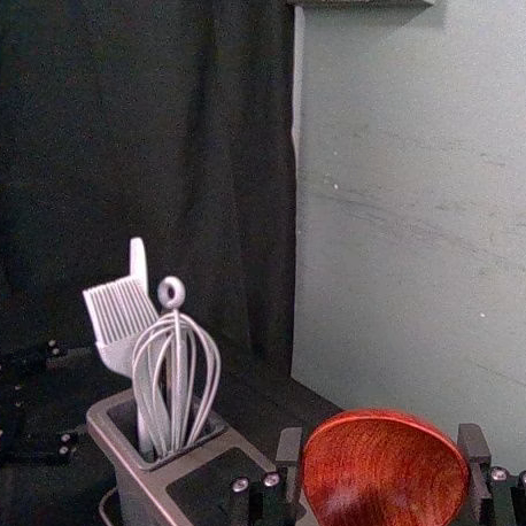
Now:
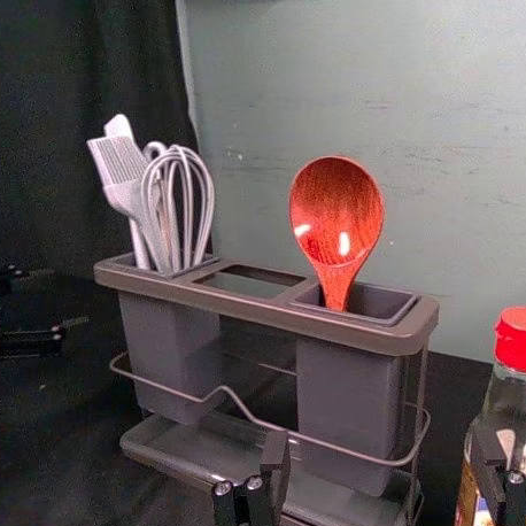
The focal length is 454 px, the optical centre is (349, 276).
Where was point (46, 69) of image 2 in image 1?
[157, 86]
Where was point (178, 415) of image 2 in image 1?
out of view
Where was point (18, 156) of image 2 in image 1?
[122, 169]
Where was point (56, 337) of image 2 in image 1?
[63, 450]
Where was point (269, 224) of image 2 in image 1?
[354, 261]
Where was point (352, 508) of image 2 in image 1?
out of view
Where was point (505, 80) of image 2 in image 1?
out of view
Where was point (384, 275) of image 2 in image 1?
[467, 346]
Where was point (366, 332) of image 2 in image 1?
out of view
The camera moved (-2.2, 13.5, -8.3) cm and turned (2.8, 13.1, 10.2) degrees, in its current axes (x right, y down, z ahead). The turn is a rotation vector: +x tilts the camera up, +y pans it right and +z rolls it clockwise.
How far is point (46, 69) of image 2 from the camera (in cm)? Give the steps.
Match in image 1: (157, 86)
Lens distortion: small
Corrected for the turn = (157, 86) rotated by (-2.8, -13.1, -10.2) degrees = (-10, 137)
Disparity in y = 137 - 69 = 68 px
Pixels from centre = 137 - 276 = -139 px
Depth = (focal length * move down - pixels from centre * move ahead) / disparity = (454 * 13.5 - (-139) * (-8.3)) / 68 = (6129 - 1153.7) / 68 = 4975.3 / 68 = 73.2 cm
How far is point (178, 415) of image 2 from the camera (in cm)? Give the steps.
Match in image 1: out of view, so can't triangulate
Depth ≈ 33.1 cm
